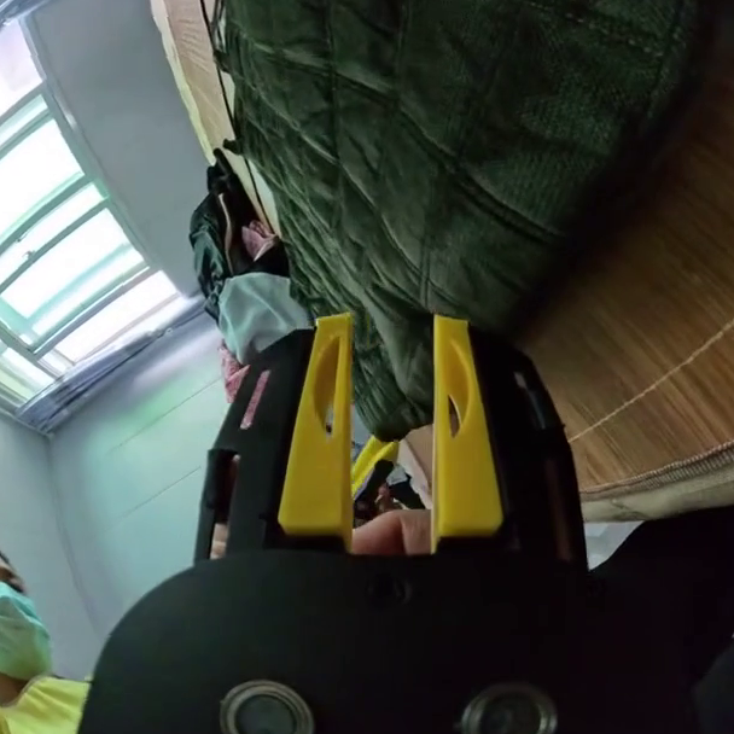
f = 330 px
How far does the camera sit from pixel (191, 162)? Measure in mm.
About 1574 millimetres from the camera.
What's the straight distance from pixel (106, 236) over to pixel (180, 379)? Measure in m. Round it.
Close to 1.23 metres.
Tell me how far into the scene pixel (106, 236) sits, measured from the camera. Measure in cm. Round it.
About 175 centimetres.
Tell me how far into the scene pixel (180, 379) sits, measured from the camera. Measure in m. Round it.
Its depth is about 2.50 metres.
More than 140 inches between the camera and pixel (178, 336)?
no
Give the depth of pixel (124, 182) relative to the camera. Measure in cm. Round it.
Around 148 centimetres.
